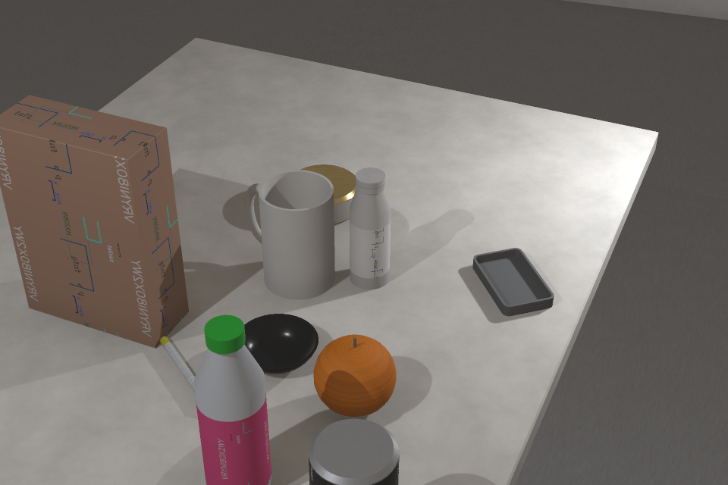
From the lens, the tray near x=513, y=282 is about 111 centimetres away.
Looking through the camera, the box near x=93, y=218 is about 96 centimetres away.
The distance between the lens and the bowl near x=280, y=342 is 103 centimetres.
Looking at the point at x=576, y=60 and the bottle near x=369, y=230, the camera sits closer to the bottle near x=369, y=230.
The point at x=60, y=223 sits 98 centimetres from the camera.
